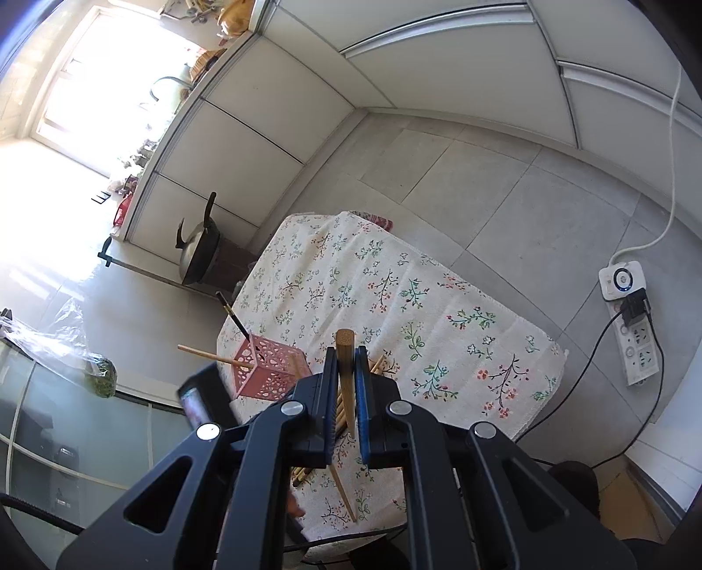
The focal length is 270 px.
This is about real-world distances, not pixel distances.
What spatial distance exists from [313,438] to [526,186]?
681mm

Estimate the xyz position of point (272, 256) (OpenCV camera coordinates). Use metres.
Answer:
(-0.180, -0.081, 0.638)

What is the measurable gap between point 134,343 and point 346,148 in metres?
1.254

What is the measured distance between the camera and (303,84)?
3.218ft

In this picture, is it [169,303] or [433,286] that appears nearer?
[433,286]

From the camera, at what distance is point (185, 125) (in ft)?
2.888

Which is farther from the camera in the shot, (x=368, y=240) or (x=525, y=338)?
(x=368, y=240)

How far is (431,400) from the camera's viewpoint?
25.5cm

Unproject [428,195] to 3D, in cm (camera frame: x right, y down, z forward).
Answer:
(23.5, -27.4, 72.5)

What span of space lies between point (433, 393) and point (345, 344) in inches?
7.24

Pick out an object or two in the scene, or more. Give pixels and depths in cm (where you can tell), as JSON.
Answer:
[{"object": "power strip", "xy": [634, 328]}, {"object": "tiled floor", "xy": [482, 175], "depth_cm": 60.9}]

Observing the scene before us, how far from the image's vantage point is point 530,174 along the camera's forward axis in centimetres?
50.4

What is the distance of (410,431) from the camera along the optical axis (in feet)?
0.219

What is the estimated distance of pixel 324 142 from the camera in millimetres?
1217

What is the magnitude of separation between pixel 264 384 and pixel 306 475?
0.502 ft

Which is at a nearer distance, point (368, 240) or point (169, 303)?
point (368, 240)

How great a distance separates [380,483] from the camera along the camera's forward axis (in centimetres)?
25.0

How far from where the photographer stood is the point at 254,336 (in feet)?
1.259
